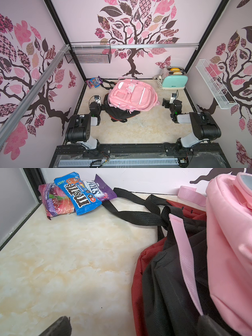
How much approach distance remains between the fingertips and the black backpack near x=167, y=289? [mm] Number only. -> 34
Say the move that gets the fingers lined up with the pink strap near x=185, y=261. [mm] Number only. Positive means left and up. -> [-60, 10]
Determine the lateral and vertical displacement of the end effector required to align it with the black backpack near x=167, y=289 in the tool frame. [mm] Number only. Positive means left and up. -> [-34, 1]
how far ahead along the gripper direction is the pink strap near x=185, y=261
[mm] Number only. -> 64
